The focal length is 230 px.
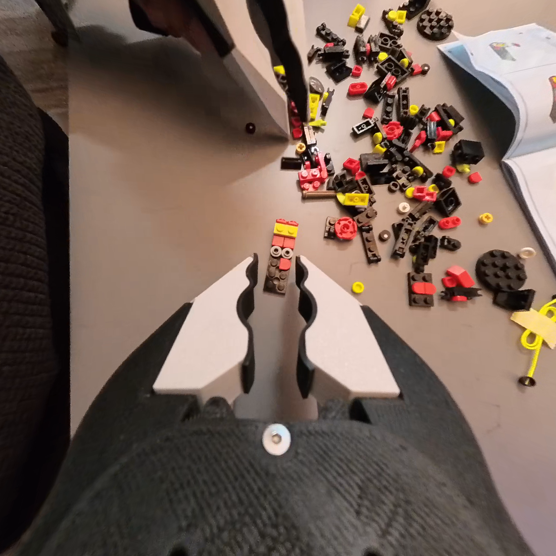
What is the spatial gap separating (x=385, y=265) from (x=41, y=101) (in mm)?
1540

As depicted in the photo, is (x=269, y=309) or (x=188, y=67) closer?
(x=269, y=309)

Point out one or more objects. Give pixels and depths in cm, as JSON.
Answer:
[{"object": "small built assembly", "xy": [281, 259], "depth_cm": 16.5}, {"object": "black round plate", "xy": [500, 271], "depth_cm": 16.7}]

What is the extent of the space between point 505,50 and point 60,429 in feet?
1.455

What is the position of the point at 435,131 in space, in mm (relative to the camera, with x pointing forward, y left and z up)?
(186, -126, 117)

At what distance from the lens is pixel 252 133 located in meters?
0.190

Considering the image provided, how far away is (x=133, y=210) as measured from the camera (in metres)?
0.175

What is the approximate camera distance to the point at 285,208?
17.9cm

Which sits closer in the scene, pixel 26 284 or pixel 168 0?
pixel 26 284

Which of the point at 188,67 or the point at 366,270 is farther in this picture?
the point at 188,67

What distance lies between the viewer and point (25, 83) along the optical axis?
1.000 m

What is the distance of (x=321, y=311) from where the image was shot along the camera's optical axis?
0.297 feet

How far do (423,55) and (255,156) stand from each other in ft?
0.599

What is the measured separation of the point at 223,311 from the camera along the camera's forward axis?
0.294 ft

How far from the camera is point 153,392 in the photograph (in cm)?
6.3

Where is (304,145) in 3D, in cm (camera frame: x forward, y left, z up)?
(18.5, -2.1, 10.5)

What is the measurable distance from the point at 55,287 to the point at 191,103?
0.175m

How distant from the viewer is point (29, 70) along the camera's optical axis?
1013 mm
